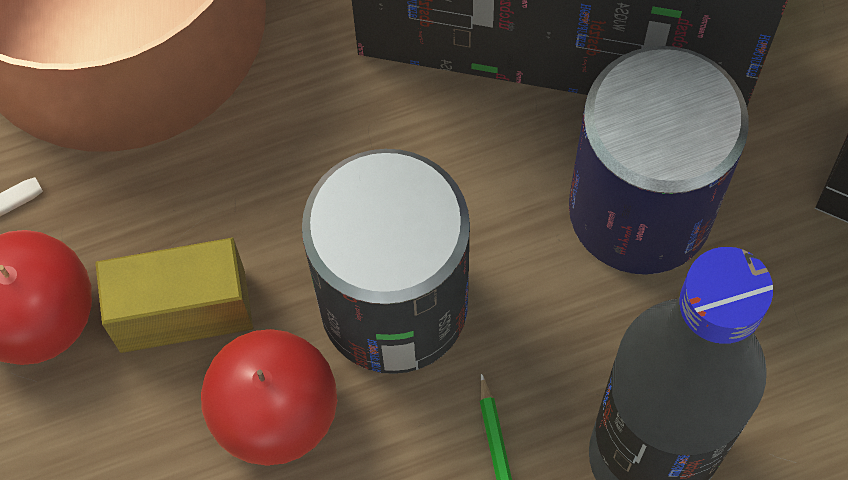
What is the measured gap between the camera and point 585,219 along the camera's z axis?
760 mm

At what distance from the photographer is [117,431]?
29.91 inches

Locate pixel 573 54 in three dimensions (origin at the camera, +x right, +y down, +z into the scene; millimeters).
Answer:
(76, -94, 787)

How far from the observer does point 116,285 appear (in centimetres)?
73.9

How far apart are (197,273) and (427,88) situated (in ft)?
0.560

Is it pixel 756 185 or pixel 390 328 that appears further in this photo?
pixel 756 185

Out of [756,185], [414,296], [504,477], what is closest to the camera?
[414,296]

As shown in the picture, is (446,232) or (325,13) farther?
(325,13)

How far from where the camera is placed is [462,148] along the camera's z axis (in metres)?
0.814

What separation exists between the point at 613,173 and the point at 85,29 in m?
0.318

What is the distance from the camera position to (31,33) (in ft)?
2.757

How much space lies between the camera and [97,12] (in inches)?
33.26

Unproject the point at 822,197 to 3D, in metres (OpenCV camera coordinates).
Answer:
(0.201, -0.021, 0.783)

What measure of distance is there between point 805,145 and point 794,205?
3.5 cm

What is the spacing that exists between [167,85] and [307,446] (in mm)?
194

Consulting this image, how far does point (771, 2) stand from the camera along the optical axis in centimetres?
70.7

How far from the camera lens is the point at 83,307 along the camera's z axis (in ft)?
2.449

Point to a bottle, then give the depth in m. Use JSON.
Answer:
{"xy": [686, 375], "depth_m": 0.583}
